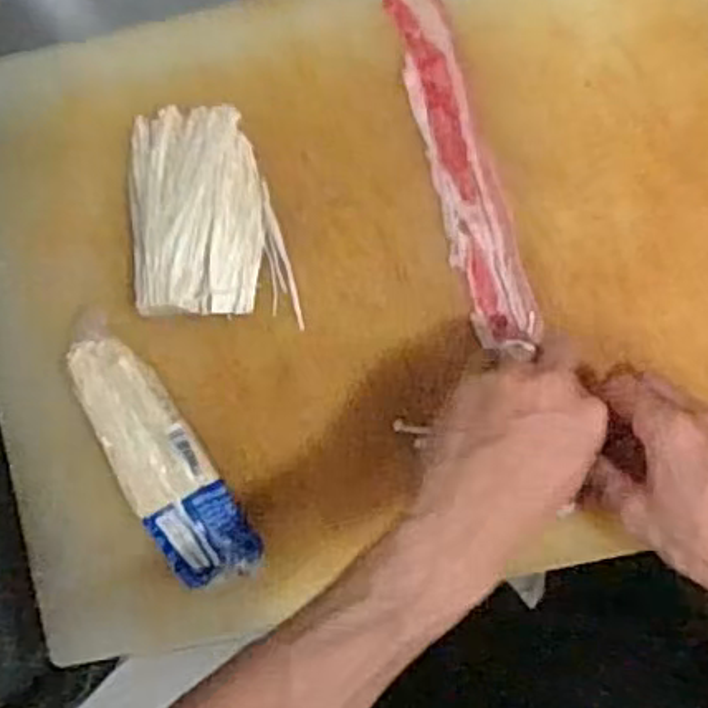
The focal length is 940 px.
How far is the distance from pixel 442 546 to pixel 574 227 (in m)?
0.251

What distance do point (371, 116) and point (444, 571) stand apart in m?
0.305

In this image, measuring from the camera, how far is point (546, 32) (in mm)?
585

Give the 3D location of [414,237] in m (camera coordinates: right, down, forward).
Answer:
(0.038, -0.074, 0.592)

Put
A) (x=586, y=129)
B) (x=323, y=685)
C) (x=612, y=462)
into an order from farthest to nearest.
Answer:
(x=586, y=129)
(x=612, y=462)
(x=323, y=685)

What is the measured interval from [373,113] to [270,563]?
0.957 feet

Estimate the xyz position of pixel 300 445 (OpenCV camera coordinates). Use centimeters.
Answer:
(-3.4, 5.9, 59.8)

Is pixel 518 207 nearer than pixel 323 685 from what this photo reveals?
No

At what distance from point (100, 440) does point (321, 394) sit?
0.457ft

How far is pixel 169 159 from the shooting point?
58.0 centimetres

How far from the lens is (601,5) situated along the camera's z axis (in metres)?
0.583

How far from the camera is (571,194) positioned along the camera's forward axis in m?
0.584

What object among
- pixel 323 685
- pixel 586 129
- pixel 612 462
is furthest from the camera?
pixel 586 129

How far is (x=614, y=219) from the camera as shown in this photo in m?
0.582

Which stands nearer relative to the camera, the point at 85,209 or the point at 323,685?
the point at 323,685

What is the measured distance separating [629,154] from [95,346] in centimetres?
35.3

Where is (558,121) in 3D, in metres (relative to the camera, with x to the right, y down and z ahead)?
(0.128, -0.146, 0.584)

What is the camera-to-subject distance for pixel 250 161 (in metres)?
0.591

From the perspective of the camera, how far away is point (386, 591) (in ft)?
1.363

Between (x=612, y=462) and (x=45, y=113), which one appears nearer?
(x=612, y=462)

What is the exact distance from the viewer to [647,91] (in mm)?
580

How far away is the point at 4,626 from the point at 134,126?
1.100 ft

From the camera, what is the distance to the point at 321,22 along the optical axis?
0.594 metres
